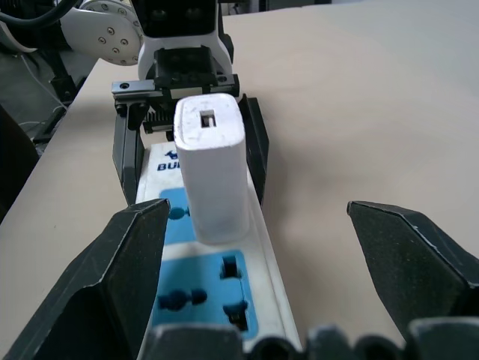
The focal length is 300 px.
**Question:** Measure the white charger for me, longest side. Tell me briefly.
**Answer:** 2.3 inches.

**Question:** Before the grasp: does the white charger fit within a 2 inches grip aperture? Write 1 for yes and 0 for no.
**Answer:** 1

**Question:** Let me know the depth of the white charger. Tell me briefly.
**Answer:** 4.2 inches from the camera.

